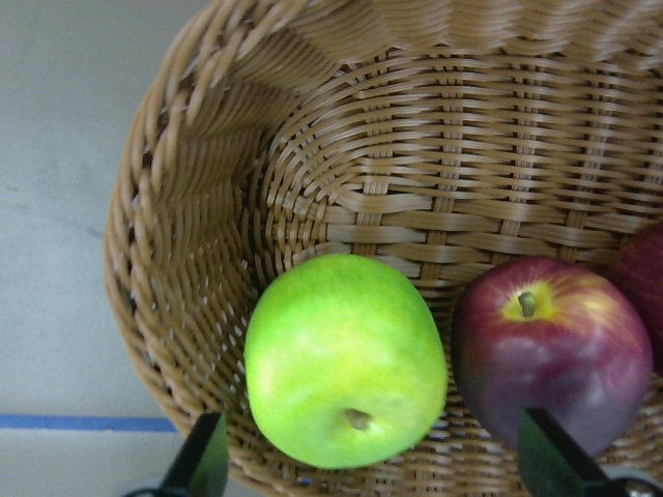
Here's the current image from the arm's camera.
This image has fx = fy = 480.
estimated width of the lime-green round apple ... 0.077m.
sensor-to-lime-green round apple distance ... 0.170m.
